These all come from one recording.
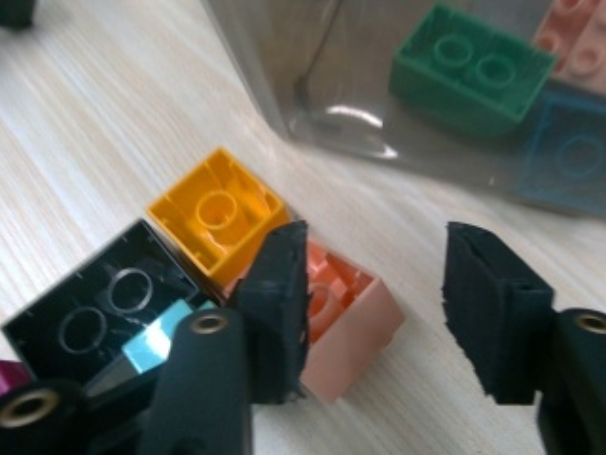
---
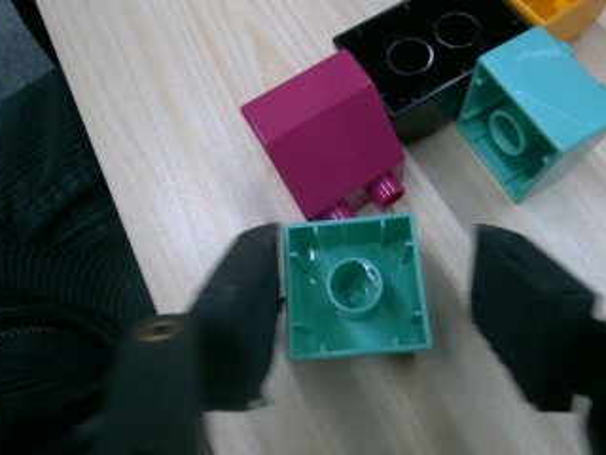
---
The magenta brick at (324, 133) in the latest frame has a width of 3.0cm.
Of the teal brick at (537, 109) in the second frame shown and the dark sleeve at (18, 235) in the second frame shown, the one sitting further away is the dark sleeve.
